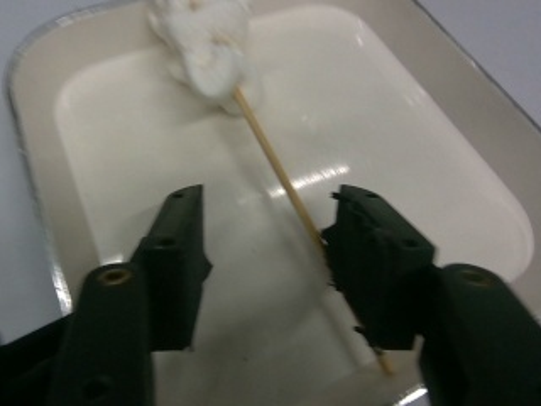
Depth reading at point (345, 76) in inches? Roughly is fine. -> 6 inches.
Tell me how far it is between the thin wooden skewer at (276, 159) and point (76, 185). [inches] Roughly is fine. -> 3 inches.
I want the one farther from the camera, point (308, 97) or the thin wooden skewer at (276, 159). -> Point (308, 97).
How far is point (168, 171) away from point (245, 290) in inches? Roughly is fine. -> 2 inches.
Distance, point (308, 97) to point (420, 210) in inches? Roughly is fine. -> 2 inches.
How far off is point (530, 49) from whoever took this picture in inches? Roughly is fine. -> 7 inches.
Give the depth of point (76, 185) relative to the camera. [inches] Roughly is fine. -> 5 inches.
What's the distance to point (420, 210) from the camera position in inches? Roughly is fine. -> 5 inches.
